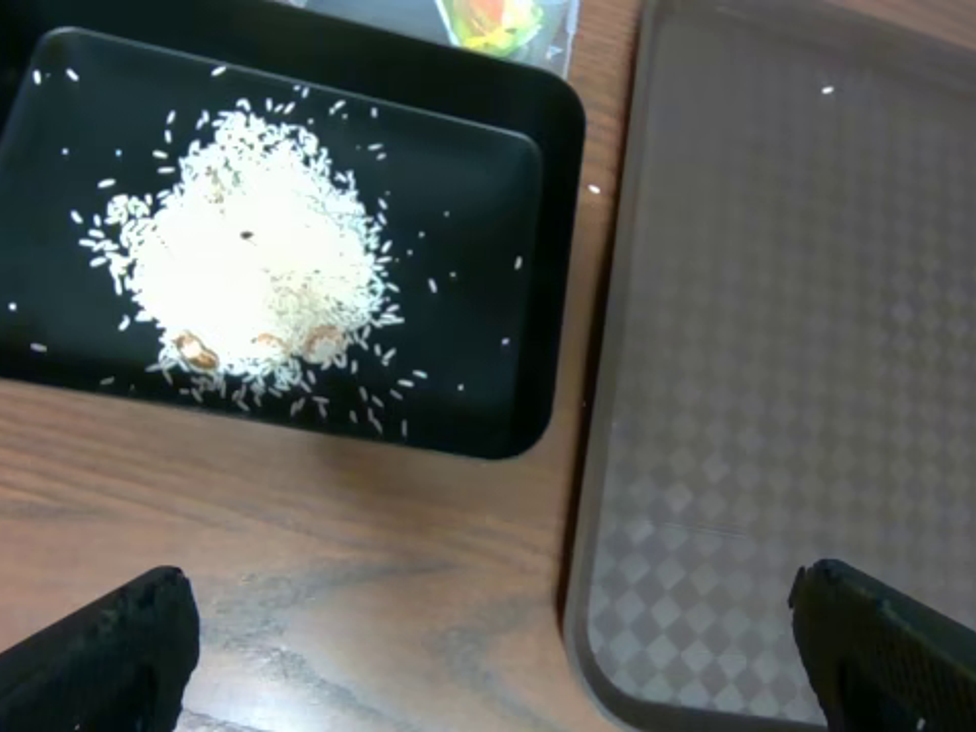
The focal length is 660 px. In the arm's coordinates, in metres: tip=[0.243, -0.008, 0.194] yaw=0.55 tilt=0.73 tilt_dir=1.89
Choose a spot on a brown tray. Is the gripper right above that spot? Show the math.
Brown tray: at (855, 415)
Spot straight below the gripper: (390, 556)
Gap right in the picture ≈ 0.238 m
Gap up in the picture ≈ 0.073 m
Picture right, in the arm's axes = (cos(yaw), sin(yaw)) = (cos(0.55), sin(0.55)) = (0.853, 0.523)
Picture up, in the arm's axes = (-sin(yaw), cos(yaw)) = (-0.523, 0.853)
Move = gap right × picture right + gap up × picture up = 0.238 × (0.853, 0.523) + 0.073 × (-0.523, 0.853) = (0.165, 0.187) m
Goal = tip + move = (0.243, -0.008) + (0.165, 0.187) = (0.408, 0.179) m
Length of the move = √(0.165² + 0.187²) = 0.249 m
Lined up (within 0.02 m)? 0.249 ≥ 0.02, so no
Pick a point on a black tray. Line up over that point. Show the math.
Black tray: at (1, 159)
Spot straight below the gripper: (390, 556)
Gap right in the picture ≈ -0.183 m
Gap up in the picture ≈ 0.170 m
Picture right, in the arm's axes = (cos(yaw), sin(yaw)) = (cos(0.55), sin(0.55)) = (0.853, 0.523)
Picture up, in the arm's axes = (-sin(yaw), cos(yaw)) = (-0.523, 0.853)
Move = gap right × picture right + gap up × picture up = -0.183 × (0.853, 0.523) + 0.170 × (-0.523, 0.853) = (-0.245, 0.049) m
Goal = tip + move = (0.243, -0.008) + (-0.245, 0.049) = (-0.002, 0.041) m
Length of the move = √((-0.245)² + 0.049²) = 0.250 m
Lined up already (within 0.02 m)? 0.250 ≥ 0.02, so no
